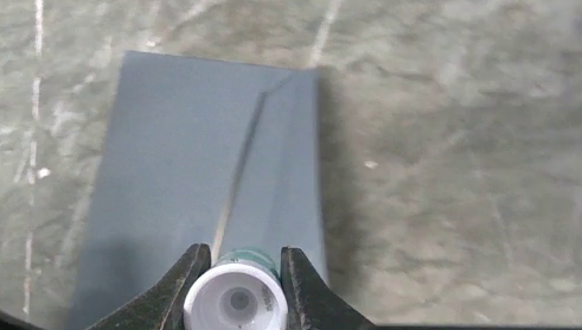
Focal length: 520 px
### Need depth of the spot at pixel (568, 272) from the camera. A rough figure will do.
Approximately 9 inches

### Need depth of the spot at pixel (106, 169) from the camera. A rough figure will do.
Approximately 12 inches

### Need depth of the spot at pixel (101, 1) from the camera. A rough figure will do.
Approximately 13 inches

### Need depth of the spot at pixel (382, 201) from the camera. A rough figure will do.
Approximately 10 inches

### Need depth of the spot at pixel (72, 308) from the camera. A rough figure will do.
Approximately 12 inches

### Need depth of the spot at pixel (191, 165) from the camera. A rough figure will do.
Approximately 11 inches

